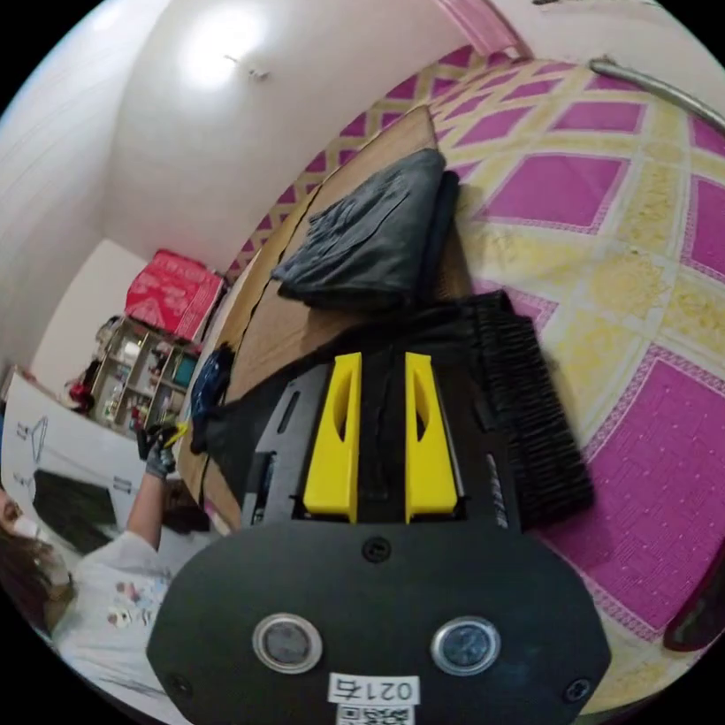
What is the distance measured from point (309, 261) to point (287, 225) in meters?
1.619

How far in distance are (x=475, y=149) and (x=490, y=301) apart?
489 millimetres

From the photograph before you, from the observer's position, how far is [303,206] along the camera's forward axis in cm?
166.2

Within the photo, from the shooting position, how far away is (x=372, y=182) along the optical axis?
1.437 ft

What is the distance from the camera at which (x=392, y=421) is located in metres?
0.272

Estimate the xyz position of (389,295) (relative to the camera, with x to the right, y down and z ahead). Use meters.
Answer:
(0.032, -0.082, 0.299)

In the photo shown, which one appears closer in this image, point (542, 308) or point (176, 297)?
point (542, 308)

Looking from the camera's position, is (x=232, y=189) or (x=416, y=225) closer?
(x=416, y=225)

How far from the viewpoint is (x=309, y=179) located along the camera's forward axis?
5.623 feet

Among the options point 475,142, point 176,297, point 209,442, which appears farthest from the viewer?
point 176,297

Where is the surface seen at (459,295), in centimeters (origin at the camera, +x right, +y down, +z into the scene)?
(12.1, -8.4, 29.3)

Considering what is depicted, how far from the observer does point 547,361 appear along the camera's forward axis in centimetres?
19.1

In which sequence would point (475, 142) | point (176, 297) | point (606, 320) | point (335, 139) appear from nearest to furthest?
point (606, 320) < point (475, 142) < point (335, 139) < point (176, 297)

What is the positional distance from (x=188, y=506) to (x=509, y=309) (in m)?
3.272

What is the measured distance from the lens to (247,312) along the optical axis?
1.288 m

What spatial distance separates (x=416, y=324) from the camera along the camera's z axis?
0.957 ft

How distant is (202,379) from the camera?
1048mm

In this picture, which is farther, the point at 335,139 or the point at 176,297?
the point at 176,297

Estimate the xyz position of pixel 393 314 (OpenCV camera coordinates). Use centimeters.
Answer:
(4.0, -6.3, 32.0)

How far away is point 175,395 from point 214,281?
1.528 meters

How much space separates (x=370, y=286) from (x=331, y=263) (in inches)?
4.73

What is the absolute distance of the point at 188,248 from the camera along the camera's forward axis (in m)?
2.539

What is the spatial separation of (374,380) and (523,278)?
22.2 cm
